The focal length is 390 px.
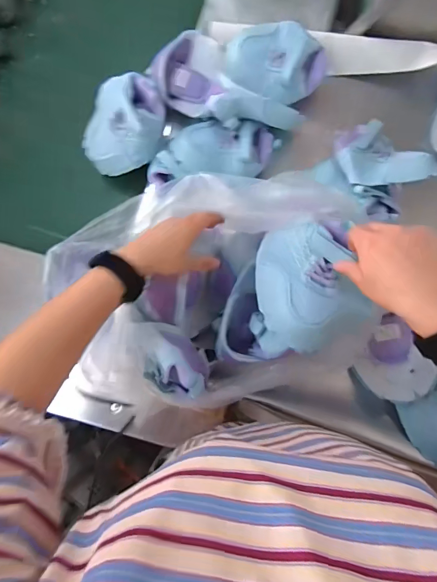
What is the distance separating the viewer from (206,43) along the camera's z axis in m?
0.685

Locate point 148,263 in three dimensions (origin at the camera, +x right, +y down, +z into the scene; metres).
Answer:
(-0.074, -0.029, 0.410)

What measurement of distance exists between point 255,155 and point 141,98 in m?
0.214

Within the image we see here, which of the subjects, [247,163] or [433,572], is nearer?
[433,572]

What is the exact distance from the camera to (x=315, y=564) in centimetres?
21.3

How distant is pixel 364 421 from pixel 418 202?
1.237 ft

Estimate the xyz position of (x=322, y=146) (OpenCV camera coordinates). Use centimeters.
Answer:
(19.2, -26.8, 71.2)

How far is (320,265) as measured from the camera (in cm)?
44.5

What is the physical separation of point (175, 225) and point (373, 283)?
0.723 feet

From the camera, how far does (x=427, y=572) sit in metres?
0.205

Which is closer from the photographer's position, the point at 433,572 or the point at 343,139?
the point at 433,572

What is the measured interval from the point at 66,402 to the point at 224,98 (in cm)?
52.5

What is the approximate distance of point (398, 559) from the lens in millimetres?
211

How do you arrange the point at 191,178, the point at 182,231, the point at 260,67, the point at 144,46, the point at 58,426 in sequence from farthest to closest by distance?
1. the point at 144,46
2. the point at 260,67
3. the point at 191,178
4. the point at 182,231
5. the point at 58,426

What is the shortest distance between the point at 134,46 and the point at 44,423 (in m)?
0.932

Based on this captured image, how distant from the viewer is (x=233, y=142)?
2.045 ft

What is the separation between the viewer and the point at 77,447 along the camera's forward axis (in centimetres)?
95.3

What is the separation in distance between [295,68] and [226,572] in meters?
0.680

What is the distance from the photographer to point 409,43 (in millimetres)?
675

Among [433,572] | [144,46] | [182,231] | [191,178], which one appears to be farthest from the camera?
[144,46]

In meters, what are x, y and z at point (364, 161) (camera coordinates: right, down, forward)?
(0.225, -0.200, 0.595)

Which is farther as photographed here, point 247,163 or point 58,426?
point 247,163

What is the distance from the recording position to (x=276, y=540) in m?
0.223
